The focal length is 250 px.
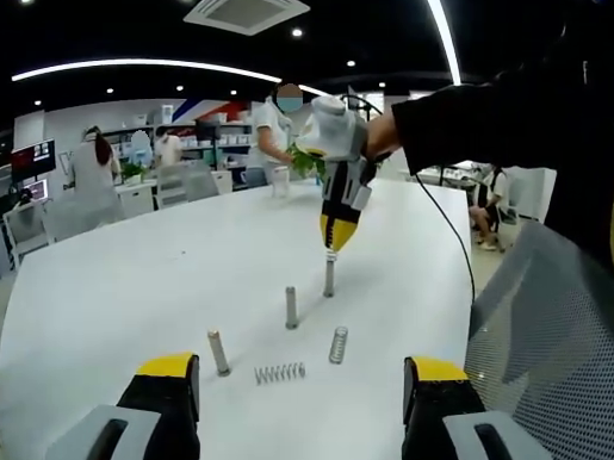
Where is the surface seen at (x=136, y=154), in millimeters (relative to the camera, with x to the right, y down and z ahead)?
(-3426, -1567, 4101)

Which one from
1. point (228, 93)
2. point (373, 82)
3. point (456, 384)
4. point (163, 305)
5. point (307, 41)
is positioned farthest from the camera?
point (228, 93)

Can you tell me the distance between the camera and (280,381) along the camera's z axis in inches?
8.86

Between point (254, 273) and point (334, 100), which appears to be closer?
point (334, 100)

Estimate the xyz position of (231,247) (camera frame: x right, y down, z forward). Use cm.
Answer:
(-18.2, 4.1, 59.2)

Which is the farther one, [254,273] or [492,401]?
[254,273]

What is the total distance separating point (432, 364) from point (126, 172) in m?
3.840

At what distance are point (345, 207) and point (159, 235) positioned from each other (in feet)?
2.047

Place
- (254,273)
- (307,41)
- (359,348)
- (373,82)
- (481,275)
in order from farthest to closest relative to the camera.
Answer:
(373,82) → (307,41) → (481,275) → (254,273) → (359,348)

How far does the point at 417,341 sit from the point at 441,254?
0.327 m

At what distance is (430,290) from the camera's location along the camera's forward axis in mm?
389

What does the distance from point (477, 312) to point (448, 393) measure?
1.108 feet

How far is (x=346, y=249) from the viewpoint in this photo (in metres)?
0.567

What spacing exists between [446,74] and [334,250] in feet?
17.355

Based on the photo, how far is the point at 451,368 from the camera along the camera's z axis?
8.3cm

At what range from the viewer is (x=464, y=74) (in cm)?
336.2

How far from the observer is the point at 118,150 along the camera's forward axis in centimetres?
389.2

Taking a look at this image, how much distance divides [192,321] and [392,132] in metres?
0.382

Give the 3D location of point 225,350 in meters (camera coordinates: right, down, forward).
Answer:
(-0.097, 0.143, 0.266)

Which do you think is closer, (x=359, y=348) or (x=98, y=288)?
(x=359, y=348)

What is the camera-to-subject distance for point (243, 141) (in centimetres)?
570.5

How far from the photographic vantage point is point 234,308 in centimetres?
35.3

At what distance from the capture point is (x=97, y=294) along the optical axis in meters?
0.350
